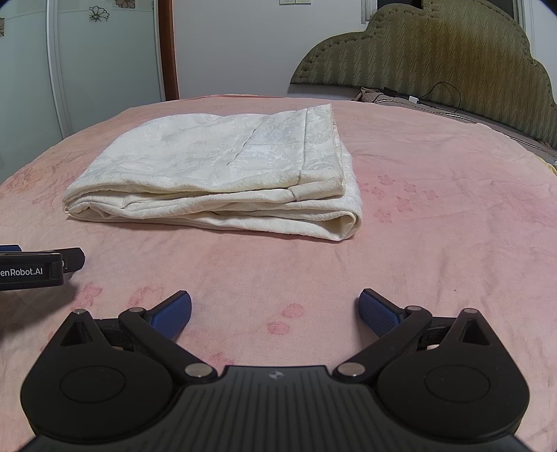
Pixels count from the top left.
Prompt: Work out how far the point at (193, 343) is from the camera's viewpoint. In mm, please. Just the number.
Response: 126

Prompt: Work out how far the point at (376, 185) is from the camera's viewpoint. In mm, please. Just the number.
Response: 259

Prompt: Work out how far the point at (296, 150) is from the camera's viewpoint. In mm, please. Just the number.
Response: 236

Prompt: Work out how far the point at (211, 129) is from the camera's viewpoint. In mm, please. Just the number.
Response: 295

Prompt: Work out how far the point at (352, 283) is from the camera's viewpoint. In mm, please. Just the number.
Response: 156

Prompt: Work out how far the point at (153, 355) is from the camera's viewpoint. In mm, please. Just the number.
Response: 63

